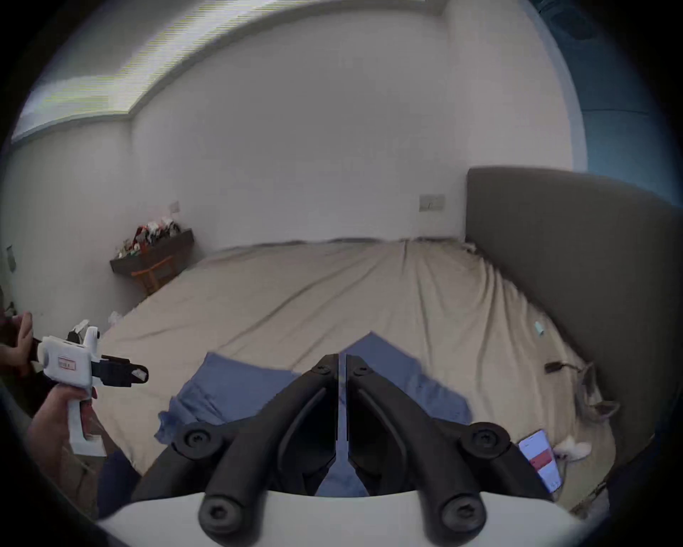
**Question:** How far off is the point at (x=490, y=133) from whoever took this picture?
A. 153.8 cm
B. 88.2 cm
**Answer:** B.

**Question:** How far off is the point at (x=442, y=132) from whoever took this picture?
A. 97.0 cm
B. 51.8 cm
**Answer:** A.

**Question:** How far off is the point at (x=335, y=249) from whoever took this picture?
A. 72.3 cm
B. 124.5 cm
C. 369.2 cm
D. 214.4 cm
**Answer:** B.

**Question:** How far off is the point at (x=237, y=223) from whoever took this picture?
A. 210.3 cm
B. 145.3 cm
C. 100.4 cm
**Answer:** B.

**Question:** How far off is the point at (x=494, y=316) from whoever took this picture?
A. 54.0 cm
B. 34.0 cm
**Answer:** A.

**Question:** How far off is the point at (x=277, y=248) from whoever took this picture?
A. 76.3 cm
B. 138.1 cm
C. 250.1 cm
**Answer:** B.

